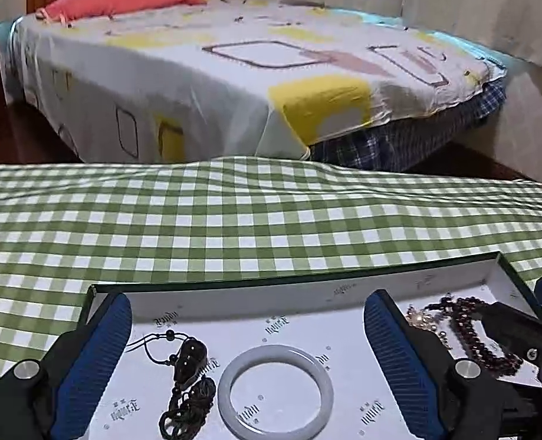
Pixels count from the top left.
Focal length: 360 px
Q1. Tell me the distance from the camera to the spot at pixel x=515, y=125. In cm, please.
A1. 136.6

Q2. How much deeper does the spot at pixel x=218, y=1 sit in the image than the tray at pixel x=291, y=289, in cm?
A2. 183.1

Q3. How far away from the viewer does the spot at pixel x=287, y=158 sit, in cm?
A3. 48.1

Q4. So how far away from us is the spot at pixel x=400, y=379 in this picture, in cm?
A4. 8.8

